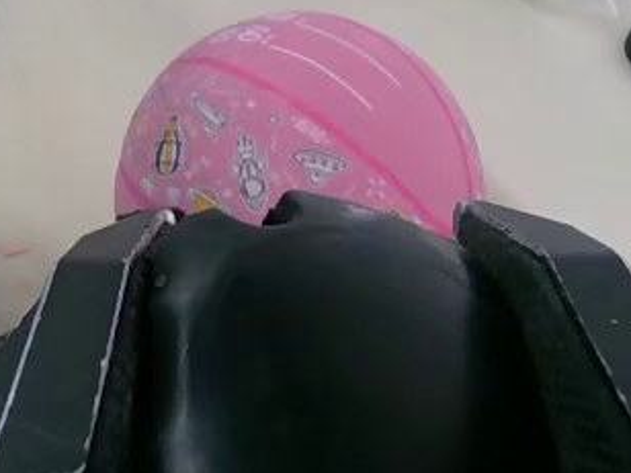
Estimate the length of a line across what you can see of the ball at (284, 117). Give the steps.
Real size: about 15.1 cm
Edge pixels: (139, 108), (470, 129)
Size in pixels = sqrt((470 - 139)^2 + (129 - 108)^2) = 332 px
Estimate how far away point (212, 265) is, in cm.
7.7
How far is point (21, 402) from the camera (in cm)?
6.2
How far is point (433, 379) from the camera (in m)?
0.070
